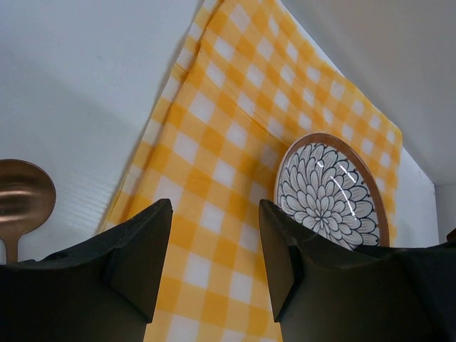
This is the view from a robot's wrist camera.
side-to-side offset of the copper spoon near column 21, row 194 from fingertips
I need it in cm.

left by 12.1 centimeters

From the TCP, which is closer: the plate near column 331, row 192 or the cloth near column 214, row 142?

the cloth

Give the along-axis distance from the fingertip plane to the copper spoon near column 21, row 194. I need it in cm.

1.5 centimeters

